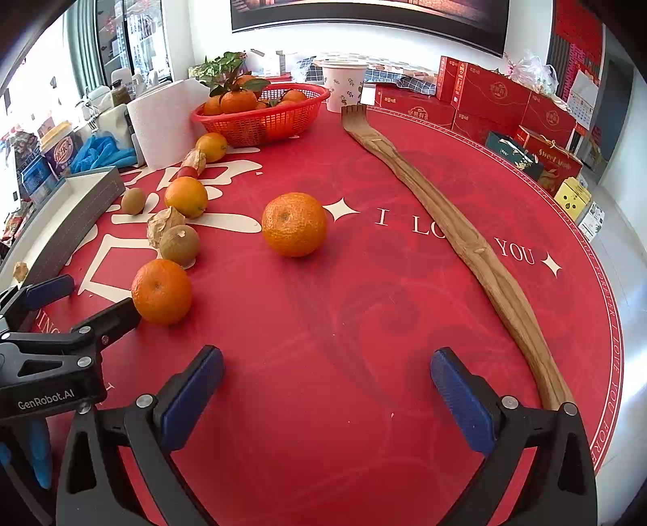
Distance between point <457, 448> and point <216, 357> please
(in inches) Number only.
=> 4.8
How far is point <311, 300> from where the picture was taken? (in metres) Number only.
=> 0.133
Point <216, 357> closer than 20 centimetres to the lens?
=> yes
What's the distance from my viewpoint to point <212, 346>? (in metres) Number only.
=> 0.102
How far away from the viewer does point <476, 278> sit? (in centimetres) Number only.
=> 14.2
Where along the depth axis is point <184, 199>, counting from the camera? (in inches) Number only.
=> 6.1
